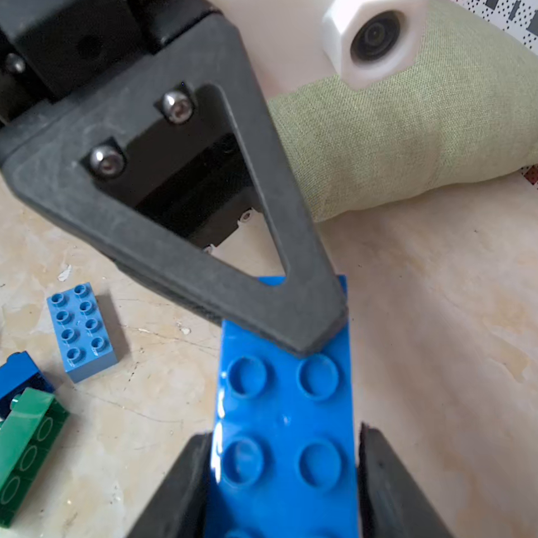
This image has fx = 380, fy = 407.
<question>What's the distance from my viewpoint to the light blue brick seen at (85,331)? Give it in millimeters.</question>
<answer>Measured from the camera, the light blue brick seen at (85,331) is 279 millimeters away.</answer>
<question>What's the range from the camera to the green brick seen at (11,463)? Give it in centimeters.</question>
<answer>Seen from the camera, the green brick seen at (11,463) lies at a depth of 21 centimeters.</answer>
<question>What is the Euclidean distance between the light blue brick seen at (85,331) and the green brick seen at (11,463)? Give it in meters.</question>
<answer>The actual distance between the light blue brick seen at (85,331) and the green brick seen at (11,463) is close to 0.09 meters.</answer>
